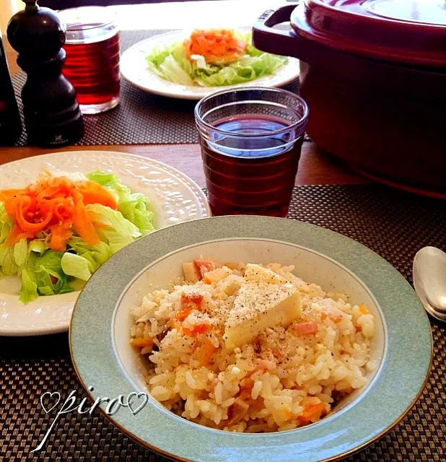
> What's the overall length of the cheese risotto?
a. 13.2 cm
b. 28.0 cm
a
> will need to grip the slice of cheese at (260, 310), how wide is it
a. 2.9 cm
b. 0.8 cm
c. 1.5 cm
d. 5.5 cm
a
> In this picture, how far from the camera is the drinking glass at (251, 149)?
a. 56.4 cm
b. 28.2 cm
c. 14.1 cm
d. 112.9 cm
a
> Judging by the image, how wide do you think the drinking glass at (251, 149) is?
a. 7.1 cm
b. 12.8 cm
a
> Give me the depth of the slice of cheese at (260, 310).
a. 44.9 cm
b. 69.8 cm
a
